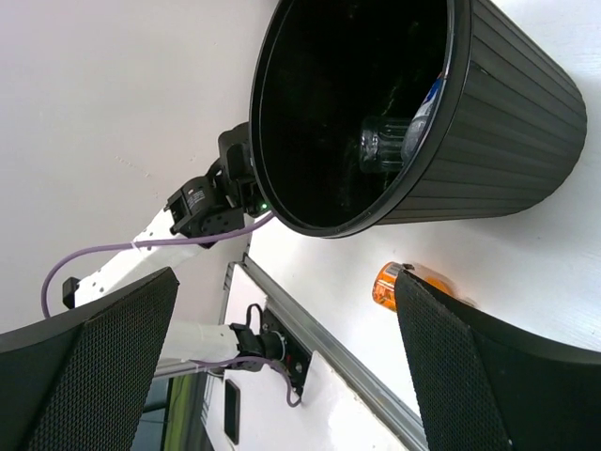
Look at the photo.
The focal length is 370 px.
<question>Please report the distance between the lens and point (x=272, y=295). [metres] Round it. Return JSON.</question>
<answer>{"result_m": 0.88}</answer>
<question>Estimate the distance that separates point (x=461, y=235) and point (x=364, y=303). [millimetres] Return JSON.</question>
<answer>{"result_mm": 210}</answer>
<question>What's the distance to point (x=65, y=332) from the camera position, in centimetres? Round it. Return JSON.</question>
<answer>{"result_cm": 8}</answer>
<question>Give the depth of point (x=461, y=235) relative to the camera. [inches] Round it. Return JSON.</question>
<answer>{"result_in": 19}</answer>
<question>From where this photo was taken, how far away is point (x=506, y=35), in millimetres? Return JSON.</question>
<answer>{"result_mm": 253}</answer>
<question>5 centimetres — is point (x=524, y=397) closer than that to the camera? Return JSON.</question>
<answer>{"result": false}</answer>
